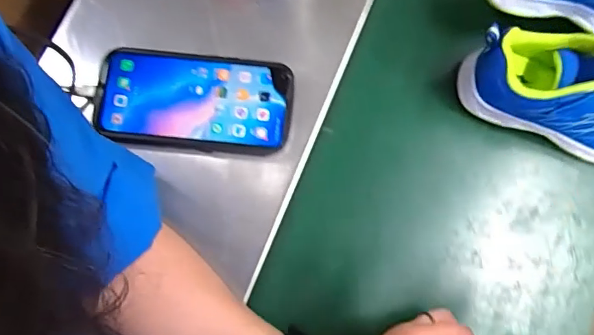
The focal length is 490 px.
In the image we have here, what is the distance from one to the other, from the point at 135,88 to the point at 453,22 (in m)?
0.30

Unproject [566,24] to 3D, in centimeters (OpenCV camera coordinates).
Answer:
(23.4, -12.4, 42.6)

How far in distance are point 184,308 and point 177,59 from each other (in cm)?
20.7

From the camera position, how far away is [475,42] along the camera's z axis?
458 mm

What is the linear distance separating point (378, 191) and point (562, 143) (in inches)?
6.48

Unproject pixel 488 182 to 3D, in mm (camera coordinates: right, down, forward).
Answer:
(172, 14, 441)

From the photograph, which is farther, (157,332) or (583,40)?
(583,40)

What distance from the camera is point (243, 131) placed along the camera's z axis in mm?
405

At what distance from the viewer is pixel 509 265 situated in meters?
0.43

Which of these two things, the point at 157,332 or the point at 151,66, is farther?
the point at 151,66

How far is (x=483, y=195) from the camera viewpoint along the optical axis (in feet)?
1.44

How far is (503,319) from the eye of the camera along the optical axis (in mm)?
414

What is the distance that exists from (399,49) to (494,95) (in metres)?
0.09

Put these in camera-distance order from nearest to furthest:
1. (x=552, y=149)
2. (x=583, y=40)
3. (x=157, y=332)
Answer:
(x=157, y=332) < (x=583, y=40) < (x=552, y=149)

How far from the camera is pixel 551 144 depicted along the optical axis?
0.44m

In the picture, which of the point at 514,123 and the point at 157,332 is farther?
the point at 514,123

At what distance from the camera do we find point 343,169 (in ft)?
1.44

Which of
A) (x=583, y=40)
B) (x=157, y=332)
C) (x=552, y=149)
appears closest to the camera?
(x=157, y=332)

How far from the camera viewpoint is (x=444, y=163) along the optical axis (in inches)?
17.44

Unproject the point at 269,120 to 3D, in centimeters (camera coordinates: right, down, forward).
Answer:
(-2.3, -3.9, 40.8)

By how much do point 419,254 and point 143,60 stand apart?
11.47 inches

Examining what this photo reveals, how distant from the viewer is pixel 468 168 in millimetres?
444

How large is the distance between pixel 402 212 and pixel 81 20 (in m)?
0.34
